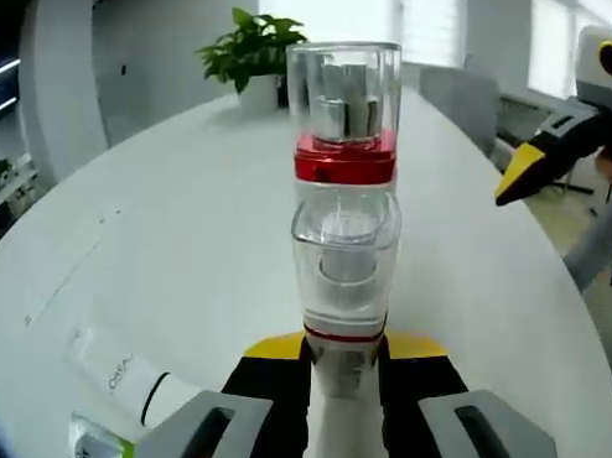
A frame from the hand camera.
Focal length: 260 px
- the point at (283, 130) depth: 59 centimetres
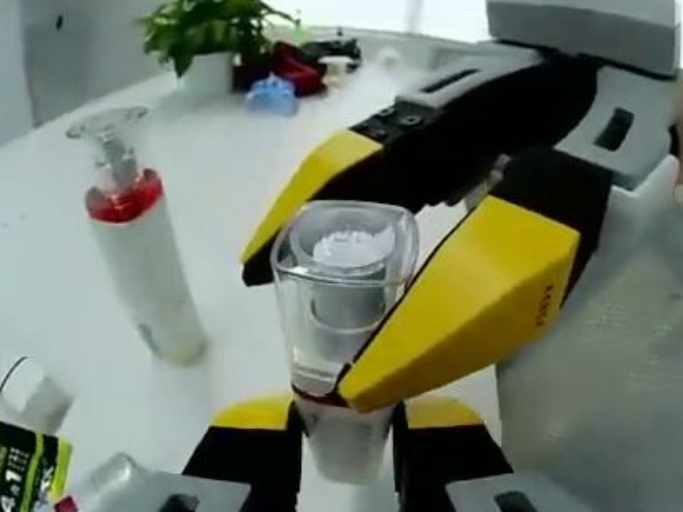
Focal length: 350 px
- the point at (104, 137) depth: 13 centimetres
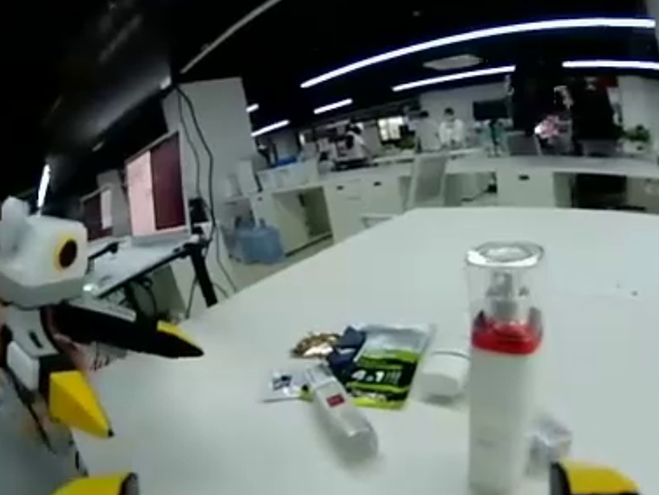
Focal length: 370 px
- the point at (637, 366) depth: 26 centimetres
